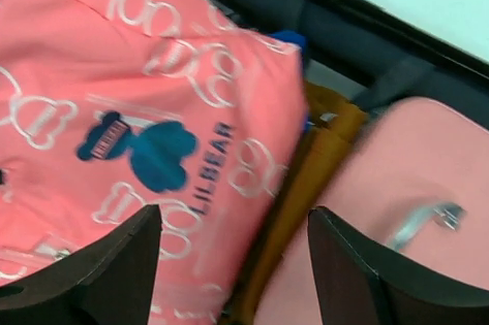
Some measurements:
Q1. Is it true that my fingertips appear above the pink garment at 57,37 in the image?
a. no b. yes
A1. a

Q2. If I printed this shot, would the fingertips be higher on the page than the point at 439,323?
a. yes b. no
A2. a

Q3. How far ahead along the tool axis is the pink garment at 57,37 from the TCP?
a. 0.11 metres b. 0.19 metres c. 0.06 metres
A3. a

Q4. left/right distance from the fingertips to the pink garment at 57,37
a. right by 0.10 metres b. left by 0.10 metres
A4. b

